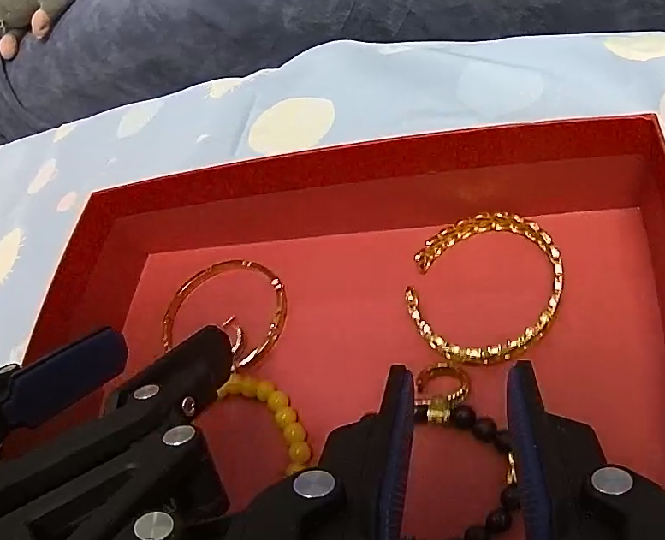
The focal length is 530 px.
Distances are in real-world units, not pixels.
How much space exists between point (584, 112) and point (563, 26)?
500 mm

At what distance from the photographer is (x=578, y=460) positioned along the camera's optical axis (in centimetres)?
8.0

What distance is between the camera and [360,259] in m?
0.215

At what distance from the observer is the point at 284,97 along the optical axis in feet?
0.994

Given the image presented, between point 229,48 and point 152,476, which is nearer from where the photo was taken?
point 152,476

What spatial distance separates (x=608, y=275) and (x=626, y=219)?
2.6cm

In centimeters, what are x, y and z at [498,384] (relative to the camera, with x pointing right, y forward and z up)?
(5.3, 16.5, -3.8)

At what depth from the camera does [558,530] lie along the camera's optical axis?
0.066 m

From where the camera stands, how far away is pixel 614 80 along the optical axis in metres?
0.217

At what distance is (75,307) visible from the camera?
0.218 m

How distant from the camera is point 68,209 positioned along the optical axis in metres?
0.339

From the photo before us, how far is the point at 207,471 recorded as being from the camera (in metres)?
0.098

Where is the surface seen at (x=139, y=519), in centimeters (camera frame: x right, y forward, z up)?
(-3.3, 7.5, -3.9)

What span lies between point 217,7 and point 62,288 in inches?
25.35

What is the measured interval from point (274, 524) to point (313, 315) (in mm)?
139

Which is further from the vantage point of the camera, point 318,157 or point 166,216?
point 166,216

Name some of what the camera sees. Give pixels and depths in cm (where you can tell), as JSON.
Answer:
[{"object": "dark bead bracelet", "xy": [497, 446]}, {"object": "chunky gold cuff", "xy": [490, 284], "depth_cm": 18.6}]

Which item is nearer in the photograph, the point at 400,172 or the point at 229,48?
the point at 400,172
